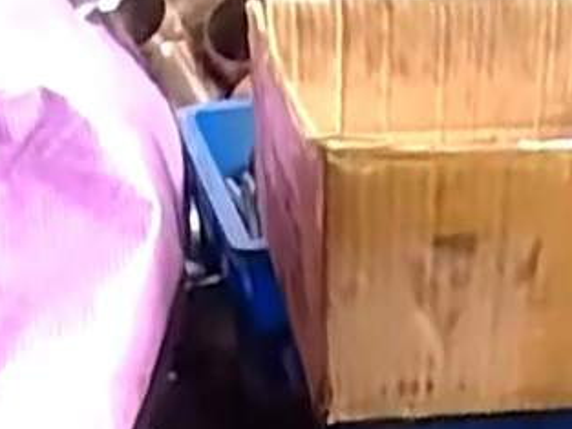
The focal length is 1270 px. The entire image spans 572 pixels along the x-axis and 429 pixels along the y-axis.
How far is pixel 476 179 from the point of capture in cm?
56.4

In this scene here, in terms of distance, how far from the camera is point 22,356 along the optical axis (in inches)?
21.45

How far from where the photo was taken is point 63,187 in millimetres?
671

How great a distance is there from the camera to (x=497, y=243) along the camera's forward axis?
574 mm

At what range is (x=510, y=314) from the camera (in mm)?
592

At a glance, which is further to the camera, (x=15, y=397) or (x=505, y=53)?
(x=505, y=53)

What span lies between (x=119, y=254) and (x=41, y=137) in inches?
3.31

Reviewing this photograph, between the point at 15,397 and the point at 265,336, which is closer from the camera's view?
the point at 15,397

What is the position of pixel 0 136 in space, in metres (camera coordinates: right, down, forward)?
(-0.149, -0.041, 0.686)

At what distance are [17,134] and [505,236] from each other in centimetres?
27.0

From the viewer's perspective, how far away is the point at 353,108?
0.849 m

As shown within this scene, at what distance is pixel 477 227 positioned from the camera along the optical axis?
570 mm

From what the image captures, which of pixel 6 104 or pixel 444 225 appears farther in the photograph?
pixel 6 104

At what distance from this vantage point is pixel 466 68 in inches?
32.59

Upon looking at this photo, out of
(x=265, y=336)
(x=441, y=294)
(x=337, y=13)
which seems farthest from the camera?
(x=265, y=336)

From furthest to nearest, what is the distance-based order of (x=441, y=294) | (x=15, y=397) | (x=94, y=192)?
(x=94, y=192) → (x=441, y=294) → (x=15, y=397)

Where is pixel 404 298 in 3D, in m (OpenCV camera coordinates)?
(0.055, 0.039, 0.585)

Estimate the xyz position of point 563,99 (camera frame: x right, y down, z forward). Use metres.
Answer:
(0.188, -0.078, 0.853)

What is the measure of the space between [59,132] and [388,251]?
0.199 metres

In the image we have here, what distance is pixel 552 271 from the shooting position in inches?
23.02

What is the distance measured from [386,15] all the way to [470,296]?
28.3 centimetres

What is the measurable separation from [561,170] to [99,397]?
22.5 centimetres

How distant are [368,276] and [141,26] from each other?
1.104 meters
